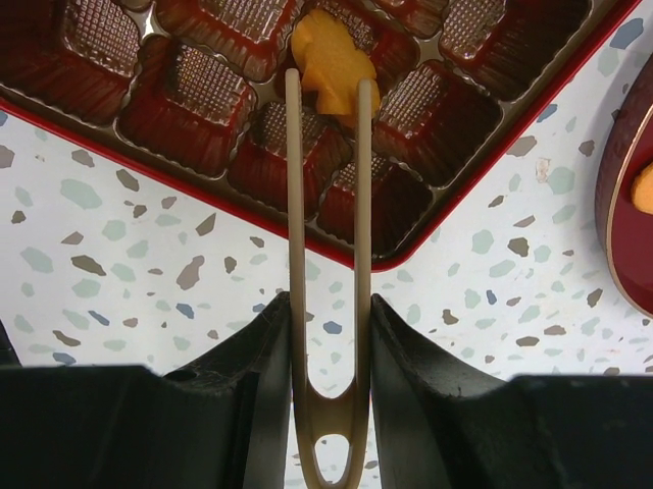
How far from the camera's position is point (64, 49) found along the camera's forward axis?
0.550 feet

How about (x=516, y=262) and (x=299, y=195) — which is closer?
(x=299, y=195)

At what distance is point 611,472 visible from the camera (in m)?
0.03

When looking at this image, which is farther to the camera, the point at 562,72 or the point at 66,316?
the point at 66,316

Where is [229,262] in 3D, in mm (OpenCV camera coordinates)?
(-66, 7, 253)

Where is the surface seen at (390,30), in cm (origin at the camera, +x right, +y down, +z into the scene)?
(2.1, -8.2, 14.8)

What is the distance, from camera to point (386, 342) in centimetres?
9.7

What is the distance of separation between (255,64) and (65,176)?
0.419ft

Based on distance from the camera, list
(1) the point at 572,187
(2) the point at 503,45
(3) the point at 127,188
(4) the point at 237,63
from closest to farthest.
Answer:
1. (4) the point at 237,63
2. (2) the point at 503,45
3. (3) the point at 127,188
4. (1) the point at 572,187

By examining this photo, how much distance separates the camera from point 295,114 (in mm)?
126

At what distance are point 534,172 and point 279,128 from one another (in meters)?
0.15

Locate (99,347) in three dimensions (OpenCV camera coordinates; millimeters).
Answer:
(-170, 70, 287)

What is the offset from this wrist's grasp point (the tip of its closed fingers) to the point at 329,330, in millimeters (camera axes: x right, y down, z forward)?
(-3, 41, 147)

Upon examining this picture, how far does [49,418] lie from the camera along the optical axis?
3.1cm

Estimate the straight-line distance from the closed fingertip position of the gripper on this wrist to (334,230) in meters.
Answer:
0.05

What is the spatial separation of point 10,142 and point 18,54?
6.9cm

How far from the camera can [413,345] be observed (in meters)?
0.09

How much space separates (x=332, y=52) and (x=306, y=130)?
6.4 centimetres

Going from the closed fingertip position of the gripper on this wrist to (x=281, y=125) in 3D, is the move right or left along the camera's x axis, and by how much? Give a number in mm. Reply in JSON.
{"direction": "left", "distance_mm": 25}

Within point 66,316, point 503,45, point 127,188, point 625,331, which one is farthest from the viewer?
point 625,331

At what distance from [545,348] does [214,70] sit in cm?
32.6

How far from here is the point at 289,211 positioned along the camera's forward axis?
0.413 feet

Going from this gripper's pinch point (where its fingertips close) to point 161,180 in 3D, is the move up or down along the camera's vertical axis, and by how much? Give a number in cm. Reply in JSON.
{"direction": "up", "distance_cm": 4.5}

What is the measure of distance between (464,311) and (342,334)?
94mm

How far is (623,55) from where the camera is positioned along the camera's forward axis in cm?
20.0

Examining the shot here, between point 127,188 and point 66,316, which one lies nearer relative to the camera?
point 127,188

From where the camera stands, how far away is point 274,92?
0.482 ft
